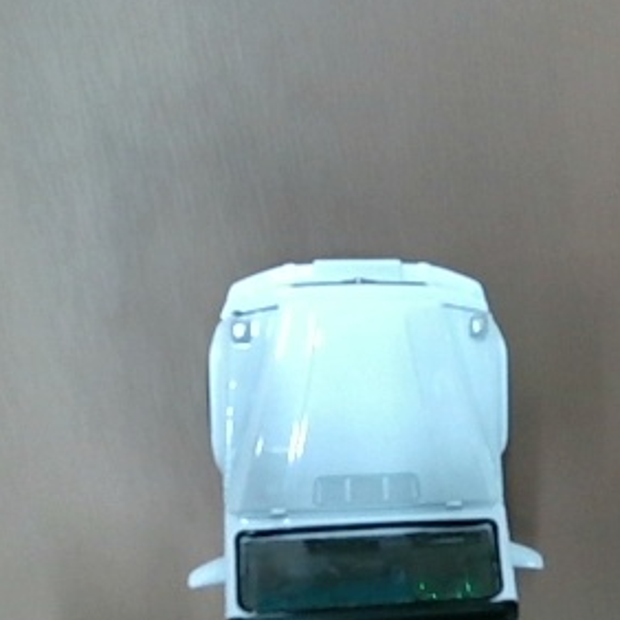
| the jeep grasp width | 2 inches |
